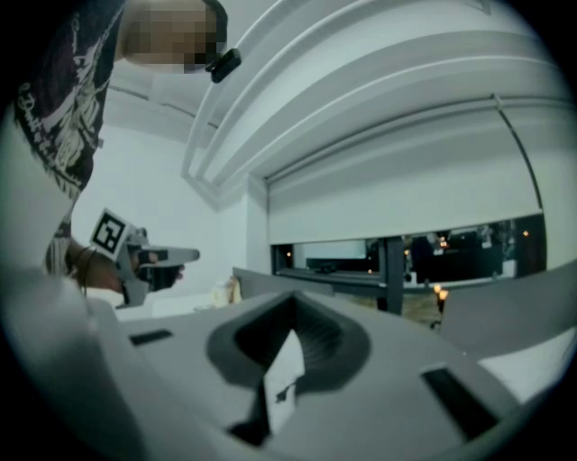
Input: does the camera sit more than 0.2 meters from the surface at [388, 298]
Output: Yes.
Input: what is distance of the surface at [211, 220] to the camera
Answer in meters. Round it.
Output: 1.57 meters.
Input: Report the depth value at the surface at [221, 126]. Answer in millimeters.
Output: 812 millimeters.
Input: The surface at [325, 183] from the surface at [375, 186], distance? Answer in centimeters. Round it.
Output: 31 centimeters.
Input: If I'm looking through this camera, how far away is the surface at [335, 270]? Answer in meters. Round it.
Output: 0.89 meters.
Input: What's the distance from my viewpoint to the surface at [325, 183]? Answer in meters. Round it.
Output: 0.83 meters.
